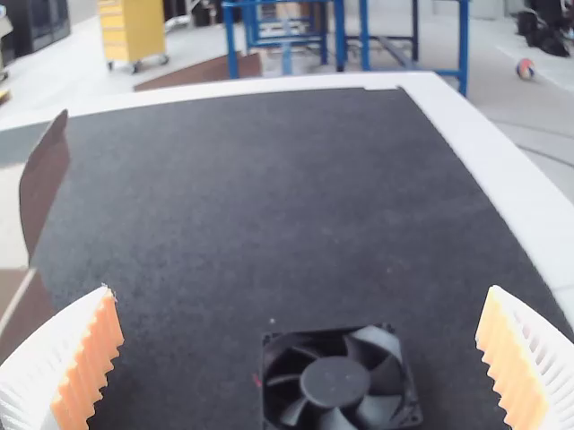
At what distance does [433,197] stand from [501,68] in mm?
4928

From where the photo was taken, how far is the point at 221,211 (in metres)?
0.548

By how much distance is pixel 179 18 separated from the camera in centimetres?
689.0

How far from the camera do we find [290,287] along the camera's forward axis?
42.5 cm

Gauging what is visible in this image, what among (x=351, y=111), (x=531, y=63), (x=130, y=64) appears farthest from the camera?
(x=130, y=64)

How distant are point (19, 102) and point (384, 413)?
5.400 meters

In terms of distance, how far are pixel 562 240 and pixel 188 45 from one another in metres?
5.880

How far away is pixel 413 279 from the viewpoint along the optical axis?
1.387ft

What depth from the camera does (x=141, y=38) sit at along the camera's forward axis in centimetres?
470.7

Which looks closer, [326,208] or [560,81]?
[326,208]

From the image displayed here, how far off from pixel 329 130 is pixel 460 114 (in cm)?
25.4

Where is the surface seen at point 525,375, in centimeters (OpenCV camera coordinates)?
(5.1, 3.3, 9.4)

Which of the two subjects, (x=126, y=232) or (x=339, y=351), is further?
(x=126, y=232)

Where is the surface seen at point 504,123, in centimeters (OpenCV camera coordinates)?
(153.2, -74.7, 323.1)

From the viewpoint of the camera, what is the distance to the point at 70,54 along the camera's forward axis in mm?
6251

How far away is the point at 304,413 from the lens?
0.897ft

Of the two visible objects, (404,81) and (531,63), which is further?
(531,63)

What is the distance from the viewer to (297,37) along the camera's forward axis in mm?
4487

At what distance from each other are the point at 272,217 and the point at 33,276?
0.284 m

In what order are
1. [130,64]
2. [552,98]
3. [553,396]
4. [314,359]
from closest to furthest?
[553,396] < [314,359] < [552,98] < [130,64]

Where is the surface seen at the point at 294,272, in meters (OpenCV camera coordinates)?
(0.001, 0.042, 0.442)

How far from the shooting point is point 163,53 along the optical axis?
500.2cm

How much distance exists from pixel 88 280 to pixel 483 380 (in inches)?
14.40
